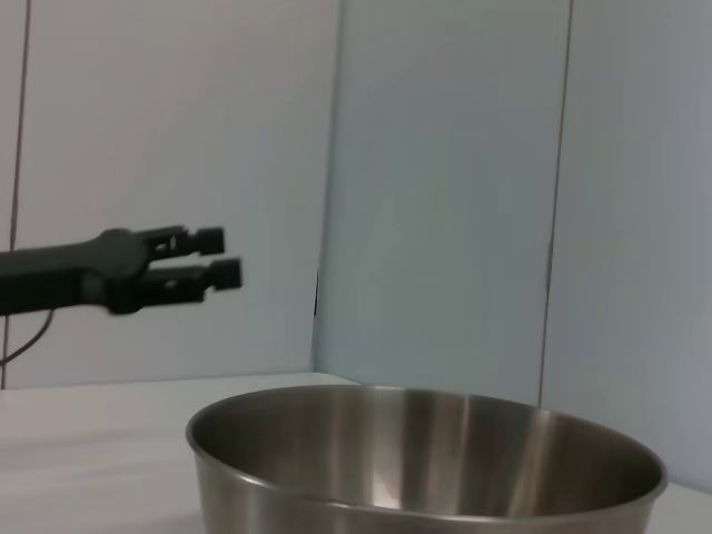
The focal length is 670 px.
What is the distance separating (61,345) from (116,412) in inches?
6.11

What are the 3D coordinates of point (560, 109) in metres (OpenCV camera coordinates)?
(0.202, -0.164, 0.698)

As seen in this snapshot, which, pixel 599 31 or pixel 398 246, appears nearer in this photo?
pixel 599 31

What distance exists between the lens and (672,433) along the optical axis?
1.992ft

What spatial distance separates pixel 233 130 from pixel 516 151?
0.38 meters

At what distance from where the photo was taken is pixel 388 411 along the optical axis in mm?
414

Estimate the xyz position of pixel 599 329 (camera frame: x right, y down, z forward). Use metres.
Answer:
(0.232, 0.060, 0.668)

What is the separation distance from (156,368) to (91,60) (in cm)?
38.0

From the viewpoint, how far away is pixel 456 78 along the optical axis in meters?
0.80

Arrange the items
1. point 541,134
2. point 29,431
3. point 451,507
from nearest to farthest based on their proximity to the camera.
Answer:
point 451,507, point 29,431, point 541,134

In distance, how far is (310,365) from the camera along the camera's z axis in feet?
3.31

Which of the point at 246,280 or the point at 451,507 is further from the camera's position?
the point at 246,280

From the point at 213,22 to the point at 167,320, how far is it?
1.255 ft

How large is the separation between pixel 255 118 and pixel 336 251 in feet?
0.72

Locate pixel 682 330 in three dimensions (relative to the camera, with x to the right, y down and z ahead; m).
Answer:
(0.281, 0.055, 0.600)

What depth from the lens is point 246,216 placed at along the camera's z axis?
0.92 metres

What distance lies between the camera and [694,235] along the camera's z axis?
1.939 feet

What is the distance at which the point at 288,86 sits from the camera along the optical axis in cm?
92.9

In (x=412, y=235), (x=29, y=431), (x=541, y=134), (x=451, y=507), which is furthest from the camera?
(x=412, y=235)

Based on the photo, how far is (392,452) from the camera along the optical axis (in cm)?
40.8

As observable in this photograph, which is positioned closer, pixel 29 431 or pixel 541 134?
pixel 29 431

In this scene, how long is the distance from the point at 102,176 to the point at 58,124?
7.4 centimetres

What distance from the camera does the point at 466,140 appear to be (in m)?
0.79
